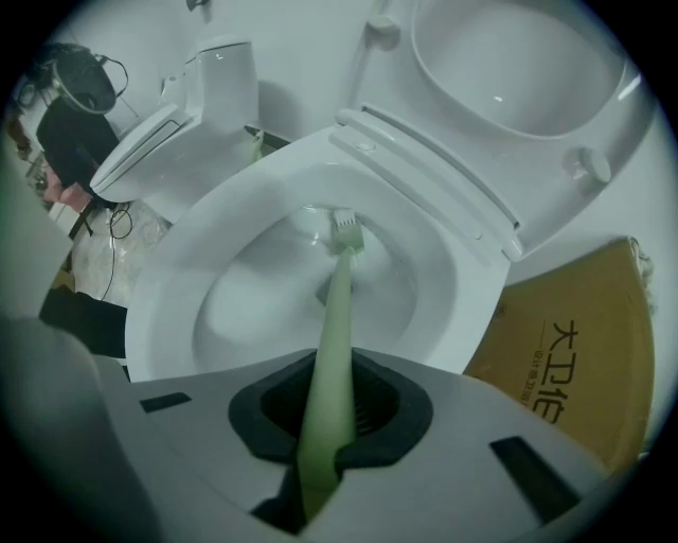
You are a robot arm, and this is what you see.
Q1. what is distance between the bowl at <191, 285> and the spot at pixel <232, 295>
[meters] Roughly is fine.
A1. Around 0.09 m, point to point.

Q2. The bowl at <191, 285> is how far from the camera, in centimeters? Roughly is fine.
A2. It's about 15 cm away.

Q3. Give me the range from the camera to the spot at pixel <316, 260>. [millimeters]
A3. 323 mm or so.

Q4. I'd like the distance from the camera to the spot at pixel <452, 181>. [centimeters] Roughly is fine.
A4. It's about 15 cm away.

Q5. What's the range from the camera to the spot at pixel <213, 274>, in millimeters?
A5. About 173 mm.

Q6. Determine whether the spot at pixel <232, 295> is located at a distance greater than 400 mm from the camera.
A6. Nope.

